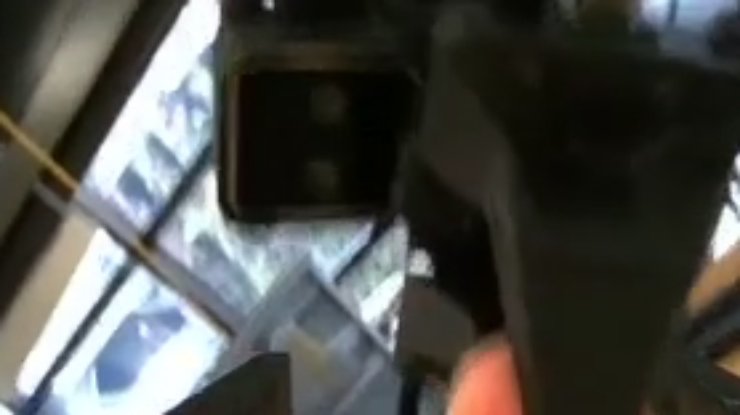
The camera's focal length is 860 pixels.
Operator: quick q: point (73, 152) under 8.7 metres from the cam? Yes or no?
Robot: Yes
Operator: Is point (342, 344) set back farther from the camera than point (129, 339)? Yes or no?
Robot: No
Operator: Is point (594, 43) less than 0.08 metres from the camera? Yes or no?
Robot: No
